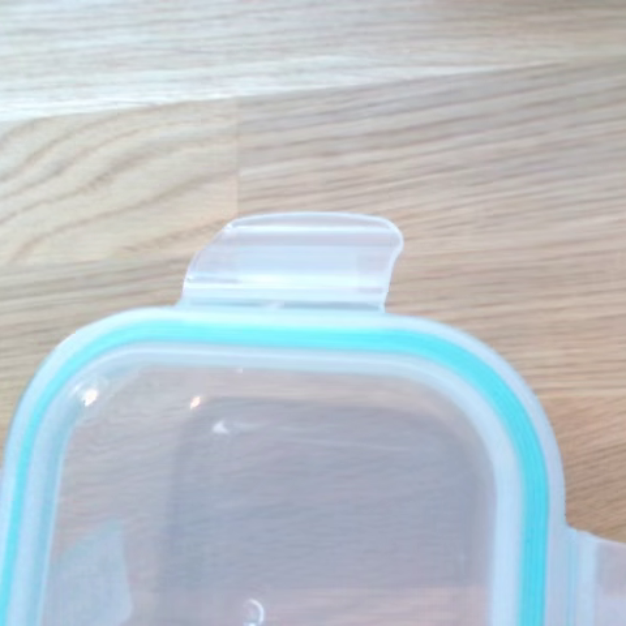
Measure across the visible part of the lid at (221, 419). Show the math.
Real size ≈ 16.3 cm
Edges: (13, 419), (545, 419)
Size in pixels = 545 - 13 = 532 px
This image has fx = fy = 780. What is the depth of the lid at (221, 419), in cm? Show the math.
Distance = focal length × real size / size in pixels = 780 × 16.3 / 532 = 23.9 cm
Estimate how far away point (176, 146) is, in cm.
25.4
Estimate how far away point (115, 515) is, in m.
0.234
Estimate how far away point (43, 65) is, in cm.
26.6
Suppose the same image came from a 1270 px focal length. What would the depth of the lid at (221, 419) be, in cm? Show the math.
Distance = focal length × real size / size in pixels = 1270 × 16.3 / 532 = 38.9 cm
